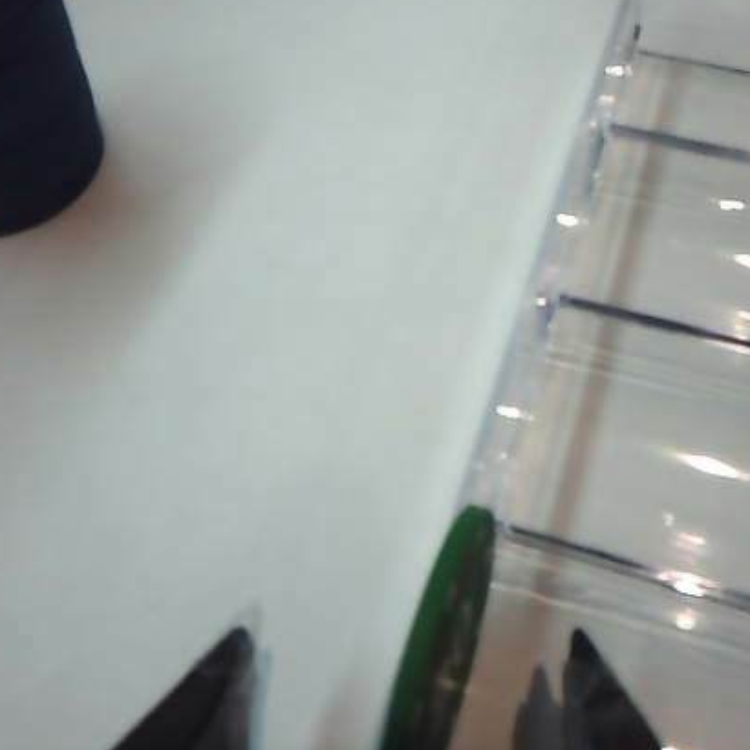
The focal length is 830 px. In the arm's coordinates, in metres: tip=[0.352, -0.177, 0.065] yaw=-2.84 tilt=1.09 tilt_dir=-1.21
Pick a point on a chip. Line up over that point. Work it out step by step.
Chip: pixel (441, 628)
Going straight down, the gripper lands at: (406, 662)
Gap right in the image ≈ 0.005 m
Gap up in the image ≈ 0.002 m
Image right, in the arm's axes = (cos(yaw), sin(yaw)) = (cos(-2.84), sin(-2.84)) = (-0.955, -0.297)
Image up, in the arm's axes = (-sin(yaw), cos(yaw)) = (0.297, -0.955)
Move = gap right × image right + gap up × image up = 0.005 × (-0.955, -0.297) + 0.002 × (0.297, -0.955) = (-0.004, -0.003) m
Goal = tip + move = (0.352, -0.177) + (-0.004, -0.003) = (0.348, -0.180) m
Distance to move = √((-0.004)² + (-0.003)²) = 0.005 m
Lined up already (within 0.02 m)? 0.005 < 0.02, so yes
